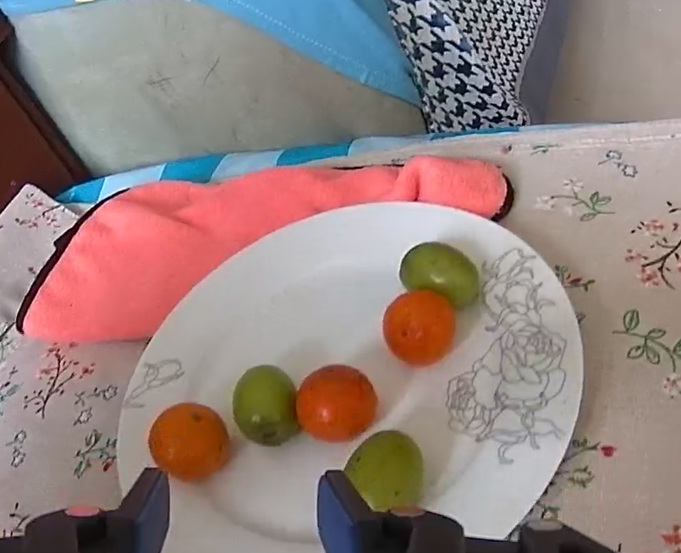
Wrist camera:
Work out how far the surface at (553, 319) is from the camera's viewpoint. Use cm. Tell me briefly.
It's 24.1cm away.

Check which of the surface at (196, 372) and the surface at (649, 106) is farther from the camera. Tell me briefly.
The surface at (649, 106) is deeper.

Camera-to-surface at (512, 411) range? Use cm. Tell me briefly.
22.4cm, roughly.

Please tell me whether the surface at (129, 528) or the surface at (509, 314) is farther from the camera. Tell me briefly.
The surface at (509, 314) lies farther out.

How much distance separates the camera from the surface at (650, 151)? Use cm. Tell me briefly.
Looks like 31.1cm.

